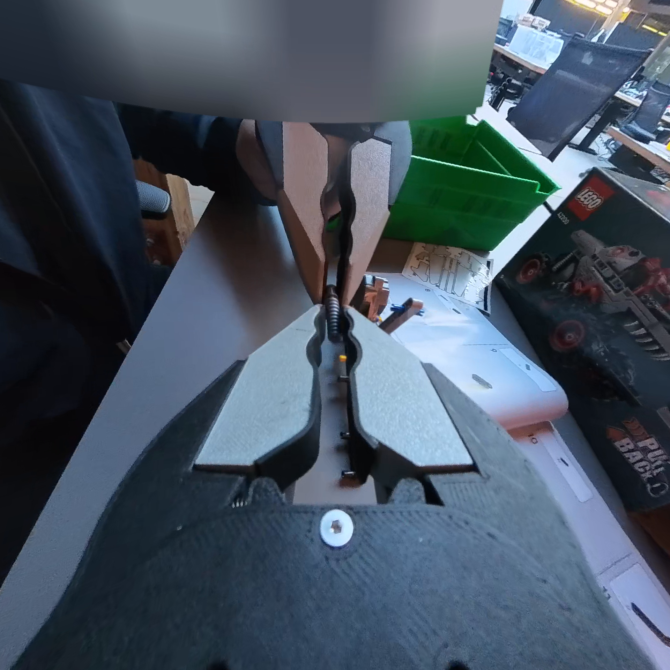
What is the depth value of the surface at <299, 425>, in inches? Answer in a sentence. The camera is separated from the surface at <299, 425> by 2.9 in.
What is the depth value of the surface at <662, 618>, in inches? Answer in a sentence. The camera is separated from the surface at <662, 618> by 7.0 in.
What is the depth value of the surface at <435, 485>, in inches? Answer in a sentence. The camera is separated from the surface at <435, 485> by 2.4 in.
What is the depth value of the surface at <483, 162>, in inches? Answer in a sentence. The camera is separated from the surface at <483, 162> by 17.1 in.
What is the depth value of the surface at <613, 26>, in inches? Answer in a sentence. The camera is separated from the surface at <613, 26> by 176.6 in.
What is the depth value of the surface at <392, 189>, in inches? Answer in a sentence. The camera is separated from the surface at <392, 189> by 6.5 in.
